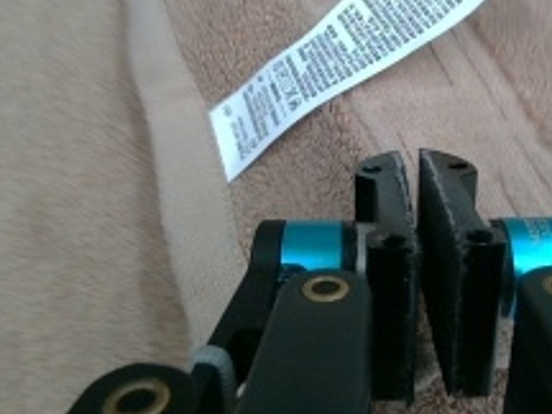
**If you stretched a string from the surface at [463, 136] straight to the surface at [93, 272], how long would it be in mm? A rough figure will do.**
108 mm

**How much distance separates the camera from the surface at [315, 72] in mm? A rough figure will do.**
167 mm

**From where this photo was taken, how far away is the surface at [310, 251] in mm? A rough figure will do.**
86 mm

**Which is closer: the surface at [379, 185], the surface at [463, 136]?**
the surface at [379, 185]

**In this picture, how far from the camera is the surface at [305, 215] in mm? A rough figure will do.**
139 mm

**Find the distance between the surface at [93, 272] and the camera. Use mm. A rough figure will do.**
163 mm

**The surface at [136, 39] closer than 100 mm to the lens?**
no

